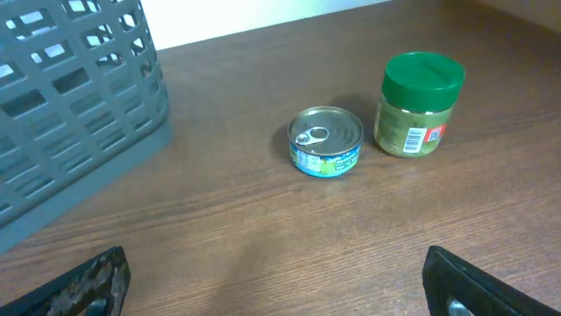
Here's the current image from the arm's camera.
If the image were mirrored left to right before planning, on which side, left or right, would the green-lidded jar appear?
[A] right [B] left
[B]
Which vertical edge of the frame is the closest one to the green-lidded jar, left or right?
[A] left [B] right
[B]
